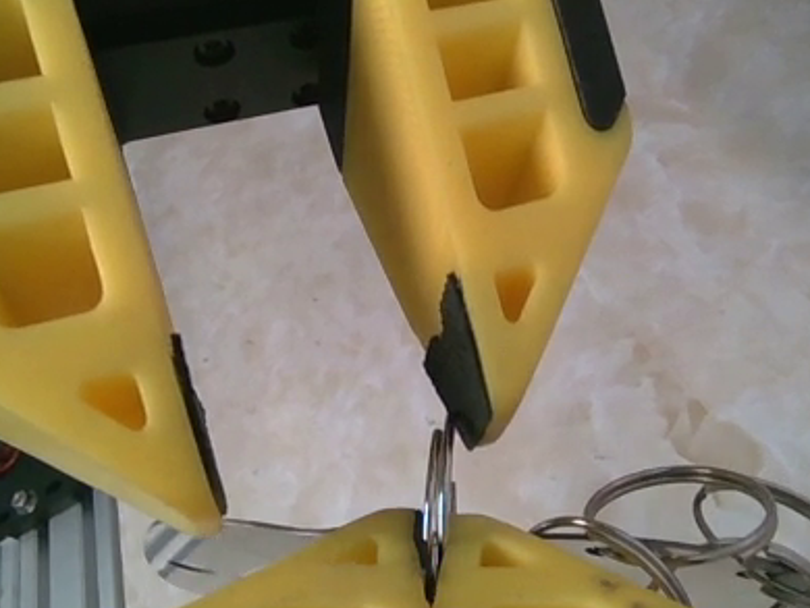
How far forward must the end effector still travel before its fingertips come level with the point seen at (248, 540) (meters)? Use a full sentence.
Counting only the direction the gripper points, the point seen at (248, 540) is ahead of the jaw tips by 0.216 m.
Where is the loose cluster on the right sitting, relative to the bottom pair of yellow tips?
It's on the pale marbled surface, just to the right of the bottom yellow tips.
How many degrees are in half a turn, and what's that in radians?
Half a turn is 180 degrees, which is pi radians, or about 3.14.
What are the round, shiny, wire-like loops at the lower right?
Metal key rings
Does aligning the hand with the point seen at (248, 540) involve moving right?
no
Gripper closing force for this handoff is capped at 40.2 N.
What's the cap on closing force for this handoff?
The closing force is capped at 40.2 N.
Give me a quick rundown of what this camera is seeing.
Two yellow gripper fingers with dark pads reach down from the top, and another pair of yellow tips at the bottom pinches some thin metal rings. More metal rings lie to the right on a pale marbled surface. A black plate with holes shows at the top left, and some ridged silvery hardware is at the lower left.
